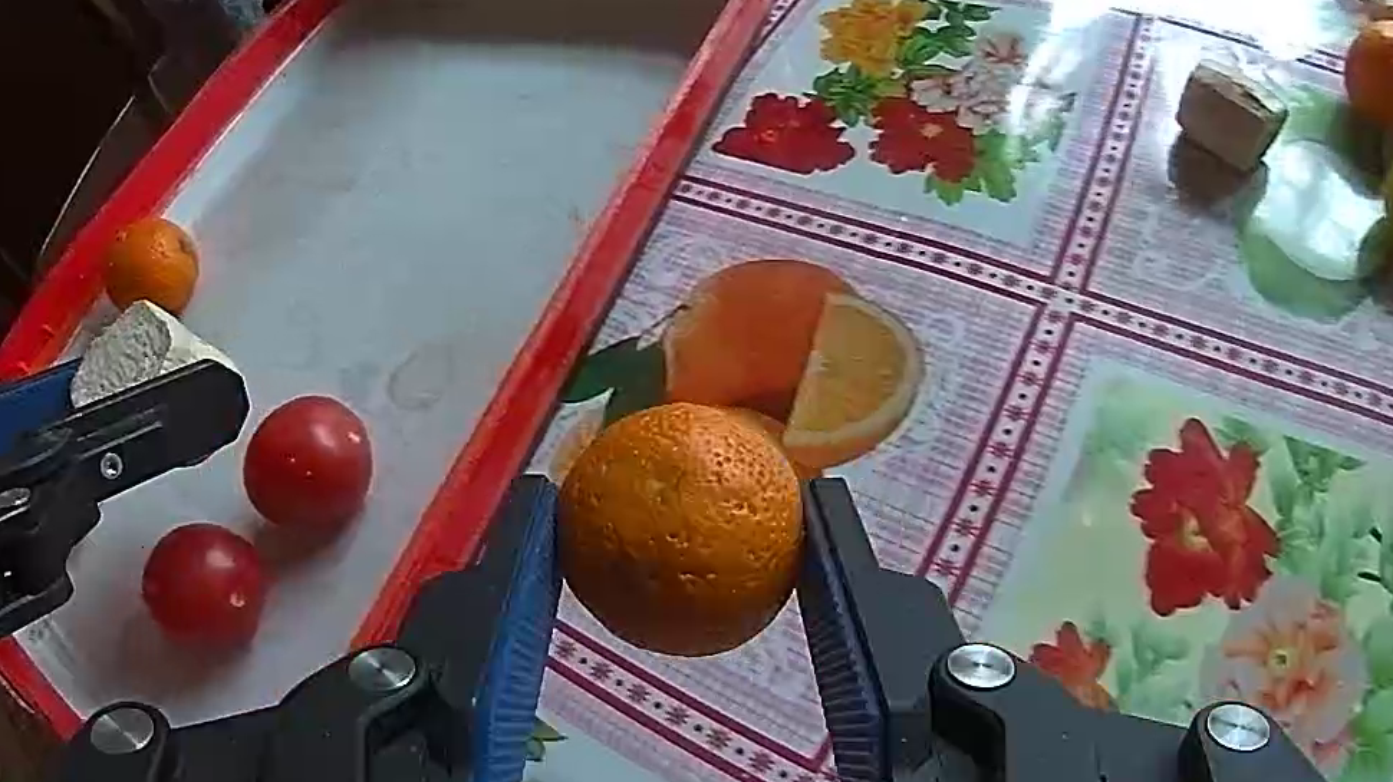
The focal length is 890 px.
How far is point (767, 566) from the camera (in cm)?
10.6
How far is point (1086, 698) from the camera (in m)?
0.138
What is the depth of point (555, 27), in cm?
31.6
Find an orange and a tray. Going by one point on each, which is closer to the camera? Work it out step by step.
Orange: at (685, 500), depth ≈ 10.6 cm
Tray: at (421, 182), depth ≈ 28.0 cm
Depths: 10.6 < 28.0
Answer: orange
